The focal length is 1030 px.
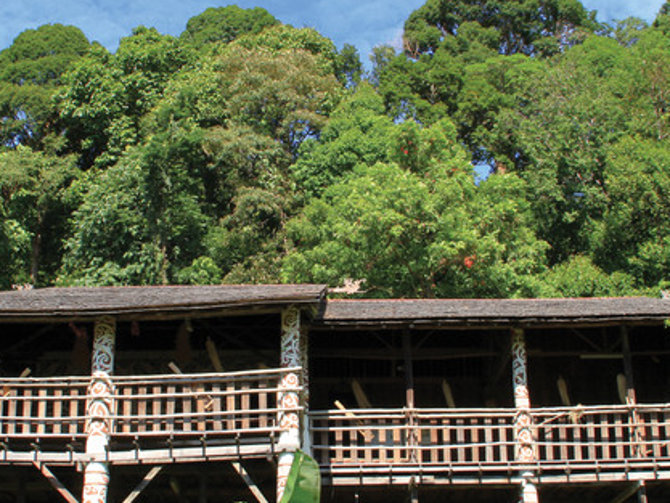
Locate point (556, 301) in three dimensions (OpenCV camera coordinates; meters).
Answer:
(3.63, 0.82, 16.95)

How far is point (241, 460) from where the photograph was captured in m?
14.5

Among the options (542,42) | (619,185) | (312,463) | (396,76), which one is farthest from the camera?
(542,42)

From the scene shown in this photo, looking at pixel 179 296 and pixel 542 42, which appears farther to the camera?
pixel 542 42

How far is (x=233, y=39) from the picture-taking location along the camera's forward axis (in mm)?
49507

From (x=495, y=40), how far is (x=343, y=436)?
39.5 metres

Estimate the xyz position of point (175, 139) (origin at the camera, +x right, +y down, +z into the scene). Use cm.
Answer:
(-504, -356, 3269)

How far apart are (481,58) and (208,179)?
19851 mm

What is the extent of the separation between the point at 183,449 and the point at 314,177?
18727 mm

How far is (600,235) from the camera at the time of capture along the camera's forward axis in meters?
30.2

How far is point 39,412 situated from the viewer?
48.9 feet

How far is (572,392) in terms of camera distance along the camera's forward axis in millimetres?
18725

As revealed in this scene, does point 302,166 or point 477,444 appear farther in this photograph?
point 302,166

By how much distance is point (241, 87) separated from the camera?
35.7 meters

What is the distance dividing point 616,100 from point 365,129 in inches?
359

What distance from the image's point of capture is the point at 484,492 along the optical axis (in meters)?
16.7

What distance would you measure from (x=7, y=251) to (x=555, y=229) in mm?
17303

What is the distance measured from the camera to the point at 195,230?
32.0 m

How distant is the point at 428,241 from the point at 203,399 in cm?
1190

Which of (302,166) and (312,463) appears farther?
(302,166)

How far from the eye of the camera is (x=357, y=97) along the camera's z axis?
123 feet

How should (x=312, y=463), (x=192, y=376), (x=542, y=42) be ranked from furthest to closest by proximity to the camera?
(x=542, y=42)
(x=192, y=376)
(x=312, y=463)

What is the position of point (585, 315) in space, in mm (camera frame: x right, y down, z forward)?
(3763, 968, 15536)
